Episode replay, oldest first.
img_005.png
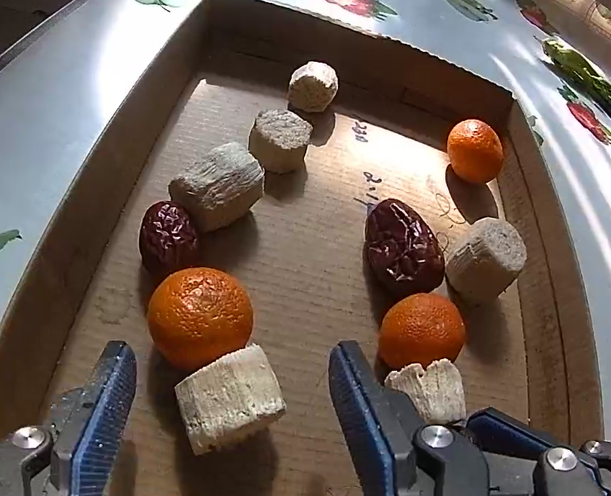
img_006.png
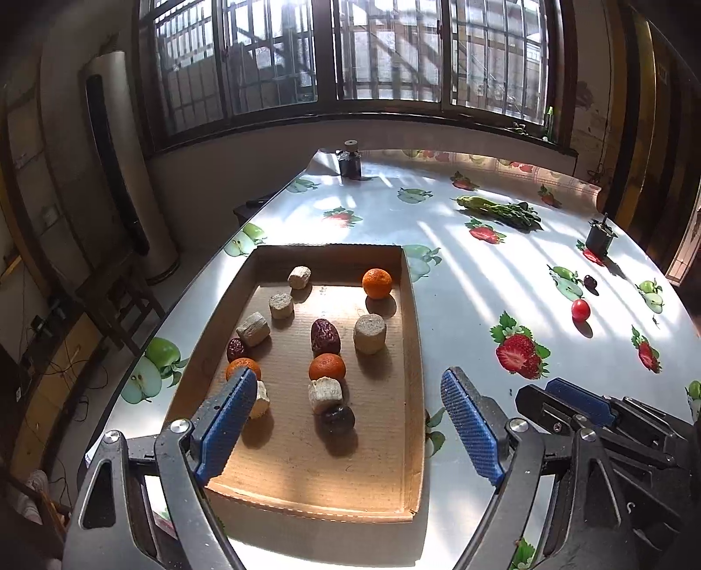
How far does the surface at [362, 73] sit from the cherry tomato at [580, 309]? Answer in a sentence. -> The 3D distance between the cherry tomato at [580, 309] and the surface at [362, 73] comes to 1448 mm.
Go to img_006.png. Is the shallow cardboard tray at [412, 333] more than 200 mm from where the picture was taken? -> yes
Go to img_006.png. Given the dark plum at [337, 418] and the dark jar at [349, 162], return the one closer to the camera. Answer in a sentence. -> From the camera's viewpoint, the closer of the dark plum at [337, 418] and the dark jar at [349, 162] is the dark plum.
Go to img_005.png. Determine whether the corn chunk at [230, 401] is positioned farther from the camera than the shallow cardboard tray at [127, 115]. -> no
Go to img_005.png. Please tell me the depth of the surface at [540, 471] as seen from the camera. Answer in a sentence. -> The surface at [540, 471] appears at a camera distance of 74 mm.
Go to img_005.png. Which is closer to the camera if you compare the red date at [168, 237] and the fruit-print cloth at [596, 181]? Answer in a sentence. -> Between the red date at [168, 237] and the fruit-print cloth at [596, 181], the lens is nearest to the red date.
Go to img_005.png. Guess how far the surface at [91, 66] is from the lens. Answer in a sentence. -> The depth of the surface at [91, 66] is 195 mm.
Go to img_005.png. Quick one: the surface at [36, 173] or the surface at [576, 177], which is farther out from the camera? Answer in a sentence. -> Of the pair the surface at [576, 177] and the surface at [36, 173], the one farther out is the surface at [576, 177].
